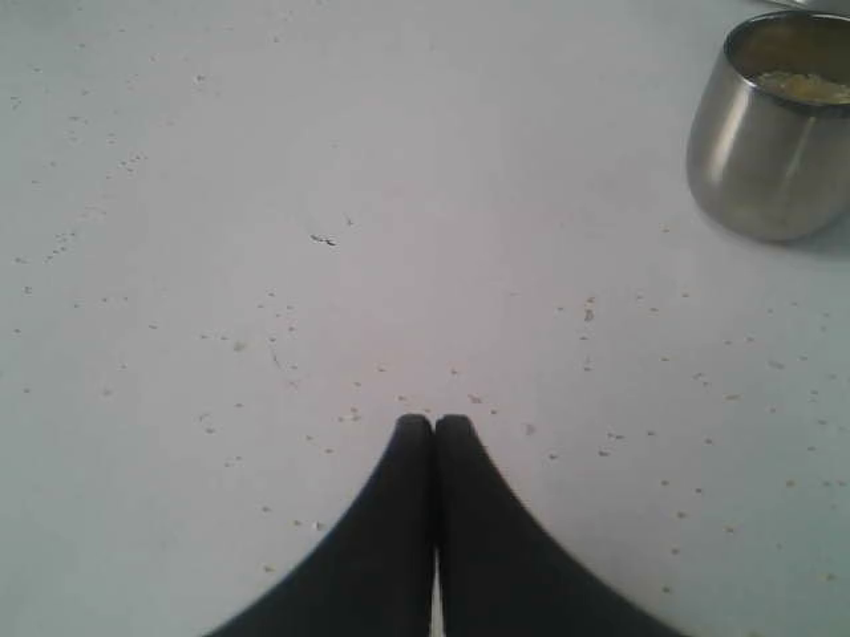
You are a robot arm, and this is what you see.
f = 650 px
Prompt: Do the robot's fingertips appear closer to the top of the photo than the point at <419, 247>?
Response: no

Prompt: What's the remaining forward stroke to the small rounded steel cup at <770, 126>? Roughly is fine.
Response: 148 mm

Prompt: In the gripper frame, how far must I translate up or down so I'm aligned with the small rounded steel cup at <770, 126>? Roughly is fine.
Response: 42 mm up

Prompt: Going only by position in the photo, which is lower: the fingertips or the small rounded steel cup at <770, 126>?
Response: the fingertips

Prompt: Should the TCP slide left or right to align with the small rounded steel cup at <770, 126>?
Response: right

